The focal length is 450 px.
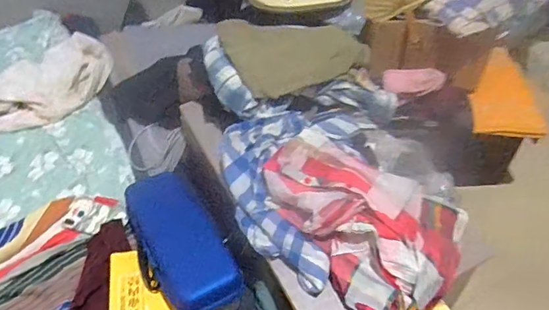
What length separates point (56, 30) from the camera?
62.80 inches

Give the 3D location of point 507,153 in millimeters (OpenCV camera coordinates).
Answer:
(837, -6, 1618)

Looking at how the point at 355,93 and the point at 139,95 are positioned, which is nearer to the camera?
the point at 355,93

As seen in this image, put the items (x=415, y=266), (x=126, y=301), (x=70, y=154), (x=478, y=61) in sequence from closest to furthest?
(x=415, y=266) → (x=126, y=301) → (x=70, y=154) → (x=478, y=61)

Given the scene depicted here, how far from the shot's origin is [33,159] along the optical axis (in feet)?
4.069

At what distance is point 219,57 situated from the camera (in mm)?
989

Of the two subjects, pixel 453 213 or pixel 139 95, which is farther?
pixel 139 95

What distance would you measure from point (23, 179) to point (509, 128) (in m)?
1.472

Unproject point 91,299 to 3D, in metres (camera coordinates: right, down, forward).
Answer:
(-0.379, 0.298, 0.933)

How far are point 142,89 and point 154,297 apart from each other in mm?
636

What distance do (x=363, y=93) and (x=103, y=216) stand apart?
67.6 cm

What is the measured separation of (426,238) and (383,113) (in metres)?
0.344

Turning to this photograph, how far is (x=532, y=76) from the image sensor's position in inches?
85.85

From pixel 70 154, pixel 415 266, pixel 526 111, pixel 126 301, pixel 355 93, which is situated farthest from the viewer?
pixel 526 111

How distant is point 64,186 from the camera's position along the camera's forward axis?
1.160 m

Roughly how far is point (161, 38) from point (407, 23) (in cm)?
86.8

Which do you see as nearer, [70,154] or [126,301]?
[126,301]

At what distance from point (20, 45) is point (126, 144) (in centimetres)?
70.4

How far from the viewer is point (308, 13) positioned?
3.987ft

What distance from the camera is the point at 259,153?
3.033 feet

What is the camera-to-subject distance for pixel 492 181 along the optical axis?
1627mm

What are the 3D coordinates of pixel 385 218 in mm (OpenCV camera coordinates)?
(187, 107, 757)

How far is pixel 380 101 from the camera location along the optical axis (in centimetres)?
101.2
